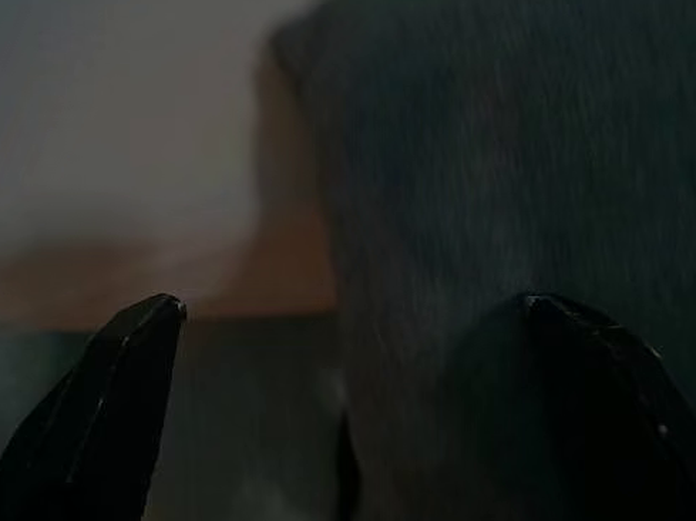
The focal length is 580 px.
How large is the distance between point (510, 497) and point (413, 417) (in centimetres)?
2.2

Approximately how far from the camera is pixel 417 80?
124 millimetres

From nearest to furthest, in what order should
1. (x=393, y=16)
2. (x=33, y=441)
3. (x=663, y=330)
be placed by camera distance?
(x=33, y=441) < (x=663, y=330) < (x=393, y=16)

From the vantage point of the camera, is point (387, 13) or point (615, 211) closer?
point (615, 211)

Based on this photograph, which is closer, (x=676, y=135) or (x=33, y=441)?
(x=33, y=441)

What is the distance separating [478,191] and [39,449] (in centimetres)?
8.5

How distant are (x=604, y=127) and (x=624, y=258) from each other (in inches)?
0.97

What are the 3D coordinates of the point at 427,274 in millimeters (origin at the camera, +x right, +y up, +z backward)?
(15, -3, -114)

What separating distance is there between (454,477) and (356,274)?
44mm

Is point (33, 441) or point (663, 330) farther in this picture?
point (663, 330)

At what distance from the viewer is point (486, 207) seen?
0.113 meters

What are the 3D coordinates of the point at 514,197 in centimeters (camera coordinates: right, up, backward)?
(3.2, 1.2, -11.2)

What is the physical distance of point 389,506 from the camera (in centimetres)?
11.2

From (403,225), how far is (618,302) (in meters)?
0.041

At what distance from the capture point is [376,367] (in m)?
0.118

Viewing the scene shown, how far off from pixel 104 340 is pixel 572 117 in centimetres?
9.2

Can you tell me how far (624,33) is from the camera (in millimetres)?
112

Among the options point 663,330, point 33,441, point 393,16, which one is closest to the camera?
point 33,441

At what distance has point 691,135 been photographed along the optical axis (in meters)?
0.106

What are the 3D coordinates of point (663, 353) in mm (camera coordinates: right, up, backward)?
(53, -16, -101)

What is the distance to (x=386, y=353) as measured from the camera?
0.383 feet

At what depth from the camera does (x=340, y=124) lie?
13.1 centimetres

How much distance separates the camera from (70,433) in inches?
2.72
